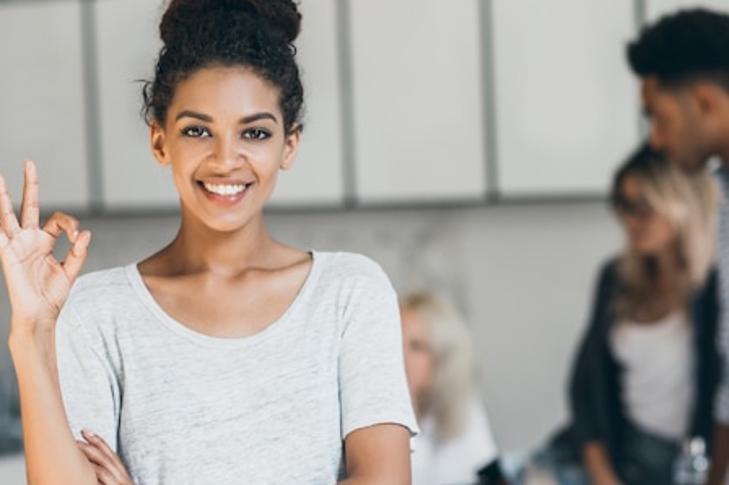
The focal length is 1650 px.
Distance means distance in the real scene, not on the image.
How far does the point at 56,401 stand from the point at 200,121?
0.91 feet

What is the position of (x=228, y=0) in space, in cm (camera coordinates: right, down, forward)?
(-12, -22, 150)

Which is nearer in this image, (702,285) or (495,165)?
(702,285)

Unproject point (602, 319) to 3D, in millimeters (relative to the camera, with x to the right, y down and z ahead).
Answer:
(613, 199, 4227)

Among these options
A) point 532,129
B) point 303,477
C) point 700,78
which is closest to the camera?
point 303,477

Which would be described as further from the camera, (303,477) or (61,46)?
(61,46)

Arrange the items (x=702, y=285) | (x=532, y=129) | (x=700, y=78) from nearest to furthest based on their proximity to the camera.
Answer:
(x=700, y=78) < (x=702, y=285) < (x=532, y=129)

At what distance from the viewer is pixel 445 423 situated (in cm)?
357

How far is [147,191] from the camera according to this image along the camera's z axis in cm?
589

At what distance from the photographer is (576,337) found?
217 inches

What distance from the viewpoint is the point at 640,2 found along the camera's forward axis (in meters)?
5.10

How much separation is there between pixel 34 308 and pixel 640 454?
289 cm

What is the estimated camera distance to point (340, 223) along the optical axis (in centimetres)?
589

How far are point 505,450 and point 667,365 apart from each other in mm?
1643

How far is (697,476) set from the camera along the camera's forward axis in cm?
340

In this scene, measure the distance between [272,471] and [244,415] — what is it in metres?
0.05

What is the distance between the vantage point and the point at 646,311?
13.7 feet

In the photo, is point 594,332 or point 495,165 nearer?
point 594,332

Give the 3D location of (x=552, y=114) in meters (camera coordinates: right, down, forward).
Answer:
(0.60, -0.41, 5.26)

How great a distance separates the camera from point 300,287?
1511 mm

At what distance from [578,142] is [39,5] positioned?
216 cm

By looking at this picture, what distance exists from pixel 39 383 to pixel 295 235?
4.62 metres

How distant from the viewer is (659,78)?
2704mm
